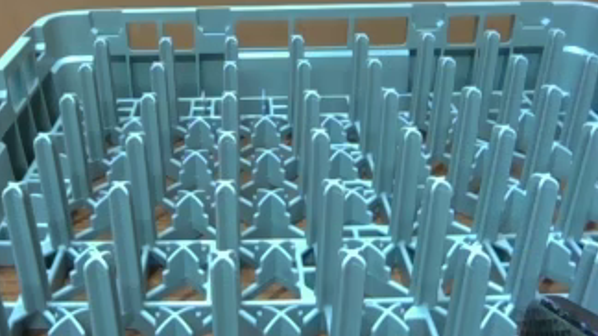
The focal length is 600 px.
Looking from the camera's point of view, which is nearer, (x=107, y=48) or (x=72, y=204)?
(x=72, y=204)

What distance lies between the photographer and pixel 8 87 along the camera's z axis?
0.398 meters

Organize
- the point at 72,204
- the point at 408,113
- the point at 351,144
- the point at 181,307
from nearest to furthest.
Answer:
the point at 181,307 → the point at 72,204 → the point at 351,144 → the point at 408,113

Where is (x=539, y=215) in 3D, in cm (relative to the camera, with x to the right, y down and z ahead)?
(11.6, 2.2, 30.7)

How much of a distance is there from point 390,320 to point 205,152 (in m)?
0.189

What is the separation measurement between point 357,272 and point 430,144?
0.850 feet

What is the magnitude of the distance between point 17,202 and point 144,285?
0.096 meters

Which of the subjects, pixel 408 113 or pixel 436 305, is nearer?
pixel 436 305

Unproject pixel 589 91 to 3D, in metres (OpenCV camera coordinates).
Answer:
(0.236, -0.064, 0.509)

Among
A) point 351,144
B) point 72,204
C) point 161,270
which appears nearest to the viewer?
point 161,270

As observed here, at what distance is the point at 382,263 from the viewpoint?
35.5 centimetres

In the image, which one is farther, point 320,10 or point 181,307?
point 320,10

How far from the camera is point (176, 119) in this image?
1.653 feet

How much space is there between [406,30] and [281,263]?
0.263m

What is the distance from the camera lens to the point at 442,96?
47.7 cm

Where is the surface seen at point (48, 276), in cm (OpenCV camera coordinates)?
(-14.6, 6.3, 34.3)

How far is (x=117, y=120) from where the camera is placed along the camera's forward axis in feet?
1.667

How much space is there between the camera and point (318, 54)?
1.728 ft

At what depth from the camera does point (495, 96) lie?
1.757ft

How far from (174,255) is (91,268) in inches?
4.18

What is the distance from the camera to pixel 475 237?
0.386 meters

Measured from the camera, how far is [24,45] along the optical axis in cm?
42.9

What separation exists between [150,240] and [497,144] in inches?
8.43
